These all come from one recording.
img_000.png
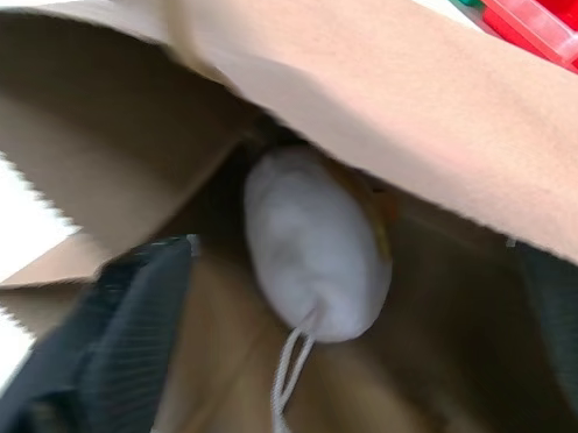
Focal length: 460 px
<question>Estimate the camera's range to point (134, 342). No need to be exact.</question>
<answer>about 3 inches</answer>
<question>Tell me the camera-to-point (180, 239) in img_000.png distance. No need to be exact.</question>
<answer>about 4 inches</answer>
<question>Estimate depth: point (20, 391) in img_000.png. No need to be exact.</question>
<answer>about 2 inches</answer>
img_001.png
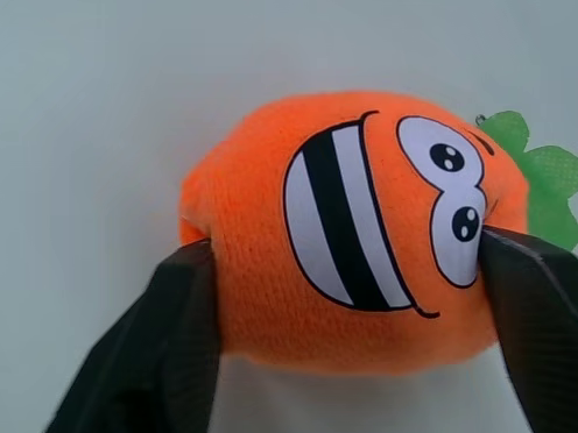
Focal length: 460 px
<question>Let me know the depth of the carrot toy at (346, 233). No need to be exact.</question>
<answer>about 3 inches</answer>
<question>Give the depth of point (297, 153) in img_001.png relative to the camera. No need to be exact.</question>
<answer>about 3 inches</answer>
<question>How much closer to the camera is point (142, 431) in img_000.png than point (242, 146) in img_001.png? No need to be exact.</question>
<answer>1 inch</answer>
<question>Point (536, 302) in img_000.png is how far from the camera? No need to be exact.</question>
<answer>about 3 inches</answer>
